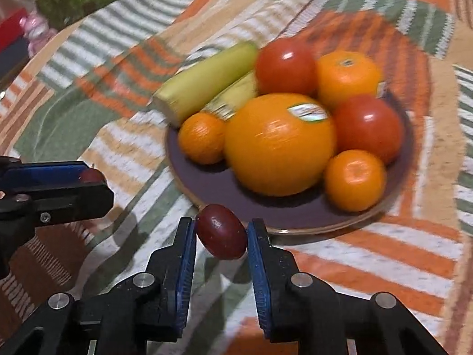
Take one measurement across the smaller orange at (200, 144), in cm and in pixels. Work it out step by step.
Real size ≈ 3.6 cm
Endpoints: (199, 164), (203, 112)
Size in pixels = √((203 - 199)² + (164 - 112)²) = 52 px
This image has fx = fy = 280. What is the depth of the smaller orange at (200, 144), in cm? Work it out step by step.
Depth = focal length · real size / size in pixels = 280 · 3.6 / 52 = 19.4 cm
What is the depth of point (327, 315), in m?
0.061
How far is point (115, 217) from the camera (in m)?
0.184
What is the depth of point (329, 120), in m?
0.149
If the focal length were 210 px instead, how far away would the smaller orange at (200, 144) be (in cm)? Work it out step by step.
Depth = focal length · real size / size in pixels = 210 · 3.6 / 52 = 14.5 cm
